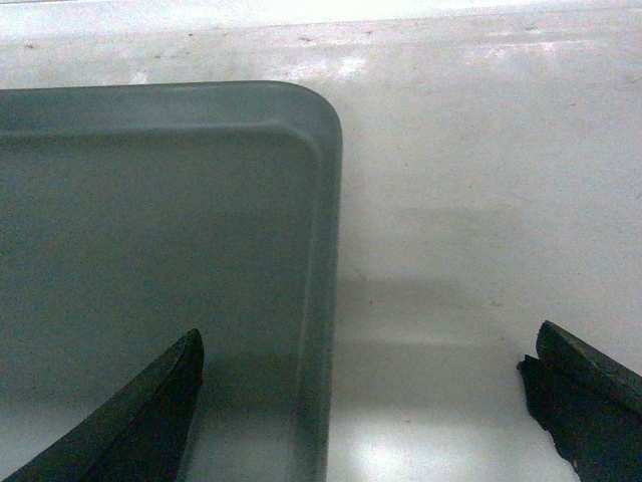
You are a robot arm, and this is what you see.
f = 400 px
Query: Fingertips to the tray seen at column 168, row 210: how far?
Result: The tray seen at column 168, row 210 sits 8.8 centimetres from the gripper's fingertips.
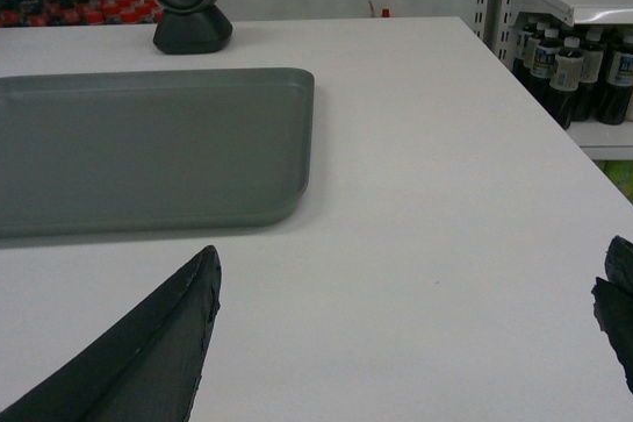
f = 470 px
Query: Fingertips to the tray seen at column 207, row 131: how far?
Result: The tray seen at column 207, row 131 sits 35.6 centimetres from the gripper's fingertips.
